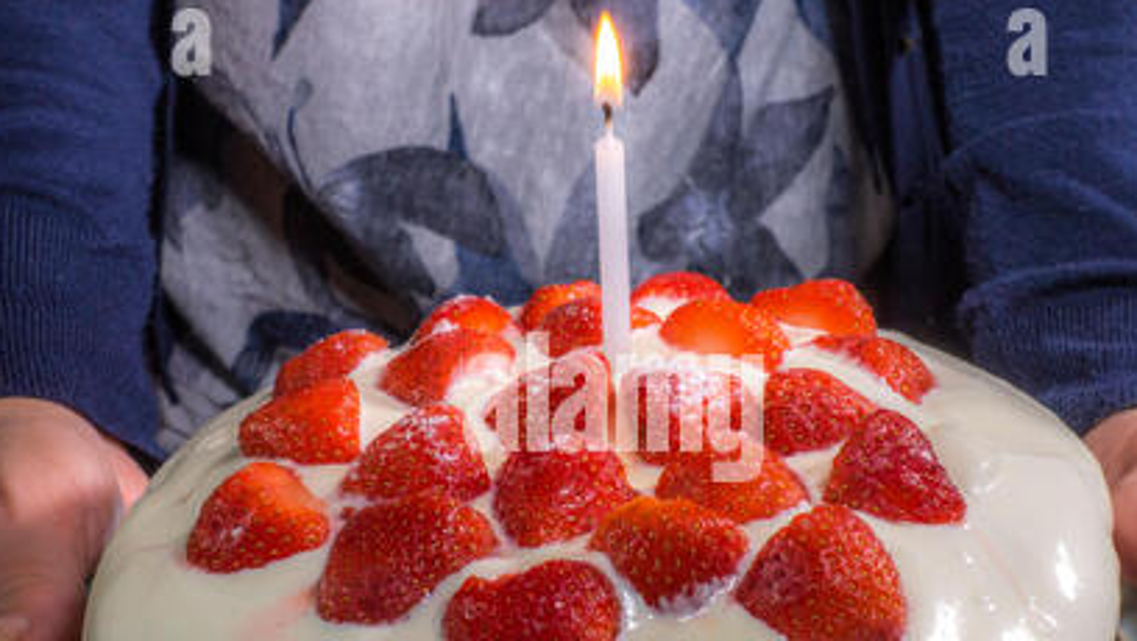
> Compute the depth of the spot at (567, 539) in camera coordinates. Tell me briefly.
Somewhere near 331 millimetres.
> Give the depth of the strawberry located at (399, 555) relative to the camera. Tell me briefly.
Approximately 321 millimetres.
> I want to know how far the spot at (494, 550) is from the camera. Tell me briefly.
Roughly 331 millimetres from the viewpoint.
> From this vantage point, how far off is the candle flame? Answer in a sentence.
It's about 348 millimetres away.
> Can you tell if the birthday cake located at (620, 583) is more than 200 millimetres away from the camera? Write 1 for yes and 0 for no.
1
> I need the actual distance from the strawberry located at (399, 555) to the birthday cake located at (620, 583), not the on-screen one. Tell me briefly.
Estimated: 43 millimetres.
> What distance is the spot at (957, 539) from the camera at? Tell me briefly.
329 millimetres or so.
